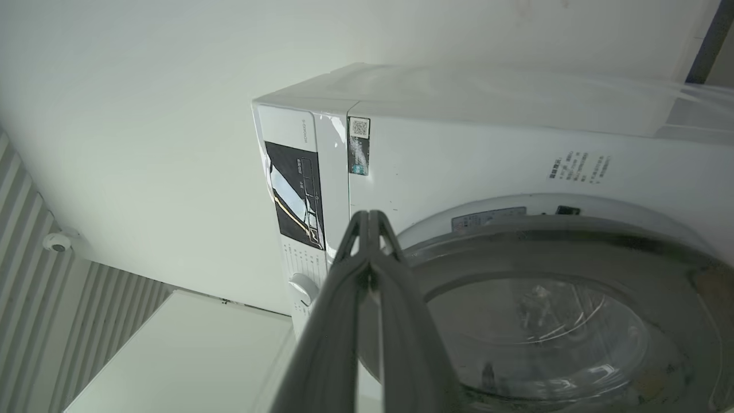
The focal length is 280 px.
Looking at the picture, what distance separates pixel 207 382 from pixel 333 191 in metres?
1.14

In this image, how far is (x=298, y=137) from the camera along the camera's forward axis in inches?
13.75

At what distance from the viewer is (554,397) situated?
0.46 m

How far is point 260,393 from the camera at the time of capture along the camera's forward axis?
105.4 centimetres

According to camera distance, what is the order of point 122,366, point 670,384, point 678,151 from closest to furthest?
1. point 678,151
2. point 670,384
3. point 122,366

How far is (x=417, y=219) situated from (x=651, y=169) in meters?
0.23

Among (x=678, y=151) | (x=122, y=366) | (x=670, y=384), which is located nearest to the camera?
(x=678, y=151)

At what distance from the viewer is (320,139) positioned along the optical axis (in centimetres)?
33.7

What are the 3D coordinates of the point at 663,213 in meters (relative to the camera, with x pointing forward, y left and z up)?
(0.275, -0.305, -0.009)

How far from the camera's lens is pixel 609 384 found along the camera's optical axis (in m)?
0.41

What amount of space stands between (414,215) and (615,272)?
0.21m

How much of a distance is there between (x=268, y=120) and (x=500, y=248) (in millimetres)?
307

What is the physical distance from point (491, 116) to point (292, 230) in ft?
1.02

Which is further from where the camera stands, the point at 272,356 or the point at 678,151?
the point at 272,356

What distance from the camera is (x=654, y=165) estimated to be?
25.6 cm

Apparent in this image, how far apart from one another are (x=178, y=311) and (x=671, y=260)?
5.437ft

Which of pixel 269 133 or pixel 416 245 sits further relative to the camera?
pixel 269 133

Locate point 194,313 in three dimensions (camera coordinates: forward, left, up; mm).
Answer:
(1326, 804, -516)

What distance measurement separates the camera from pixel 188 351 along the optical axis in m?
1.17

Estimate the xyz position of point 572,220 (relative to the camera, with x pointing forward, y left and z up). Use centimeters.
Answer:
(26.3, -19.5, -1.5)

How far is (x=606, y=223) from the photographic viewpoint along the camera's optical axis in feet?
0.83

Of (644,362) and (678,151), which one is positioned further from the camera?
(644,362)

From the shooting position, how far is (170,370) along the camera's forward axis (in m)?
1.10
